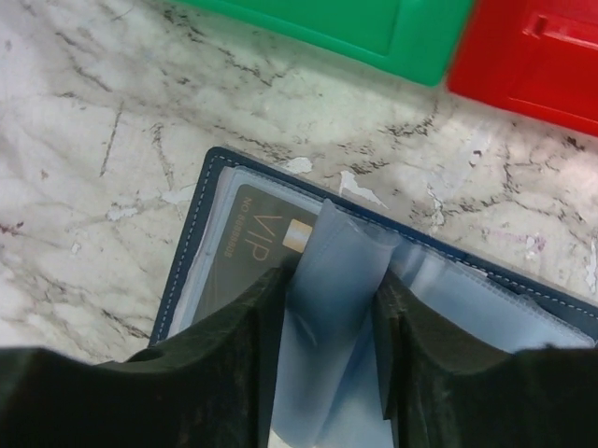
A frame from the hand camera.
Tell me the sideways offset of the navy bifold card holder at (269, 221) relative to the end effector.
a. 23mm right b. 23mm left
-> b
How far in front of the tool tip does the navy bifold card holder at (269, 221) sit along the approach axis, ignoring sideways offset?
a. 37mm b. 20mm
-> b
